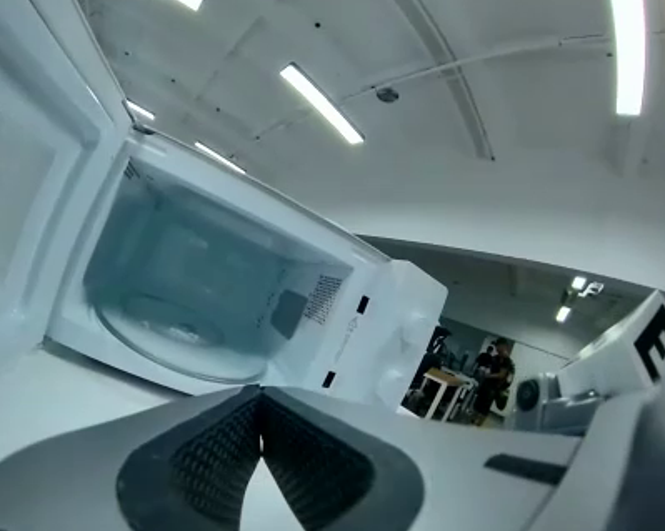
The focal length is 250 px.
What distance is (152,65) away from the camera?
267.3 centimetres

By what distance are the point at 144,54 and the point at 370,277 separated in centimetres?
481.3

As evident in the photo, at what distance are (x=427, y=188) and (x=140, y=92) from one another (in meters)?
5.277

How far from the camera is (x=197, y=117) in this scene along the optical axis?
3.884 meters

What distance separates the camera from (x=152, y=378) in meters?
0.191

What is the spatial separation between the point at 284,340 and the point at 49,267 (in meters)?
0.310

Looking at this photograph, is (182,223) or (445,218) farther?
(445,218)

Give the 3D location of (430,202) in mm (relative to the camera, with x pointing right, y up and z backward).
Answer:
(1357, 843, -3429)

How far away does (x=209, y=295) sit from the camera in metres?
0.447

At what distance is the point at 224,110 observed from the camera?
11.964 feet

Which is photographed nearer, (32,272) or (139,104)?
(32,272)

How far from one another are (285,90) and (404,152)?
1923 mm

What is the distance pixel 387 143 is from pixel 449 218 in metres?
1.364

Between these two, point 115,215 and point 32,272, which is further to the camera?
point 115,215

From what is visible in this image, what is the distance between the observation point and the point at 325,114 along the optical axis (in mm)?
2529

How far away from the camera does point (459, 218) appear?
3.123 meters

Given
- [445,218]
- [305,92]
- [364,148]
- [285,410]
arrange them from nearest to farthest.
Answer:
[285,410] → [305,92] → [445,218] → [364,148]

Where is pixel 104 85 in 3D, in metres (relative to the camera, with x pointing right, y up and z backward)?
(-0.144, 0.125, -0.100)

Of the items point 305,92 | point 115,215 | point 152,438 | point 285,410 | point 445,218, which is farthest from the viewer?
point 445,218

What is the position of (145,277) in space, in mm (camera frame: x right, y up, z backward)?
(-340, -24, -380)

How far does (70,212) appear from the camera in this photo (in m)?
0.123

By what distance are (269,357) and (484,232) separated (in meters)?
3.172

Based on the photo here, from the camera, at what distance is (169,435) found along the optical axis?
55 millimetres
